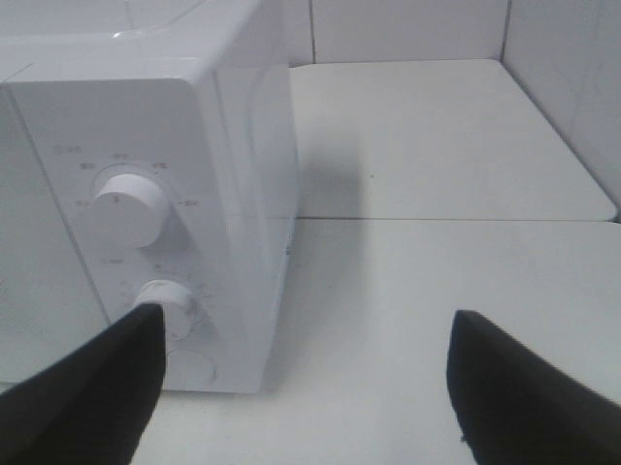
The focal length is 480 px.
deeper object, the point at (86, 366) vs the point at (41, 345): the point at (41, 345)
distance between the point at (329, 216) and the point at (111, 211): 31.3 cm
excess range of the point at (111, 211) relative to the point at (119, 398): 15.4 cm
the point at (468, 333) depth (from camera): 11.5 cm
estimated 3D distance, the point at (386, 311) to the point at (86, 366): 34.1 cm
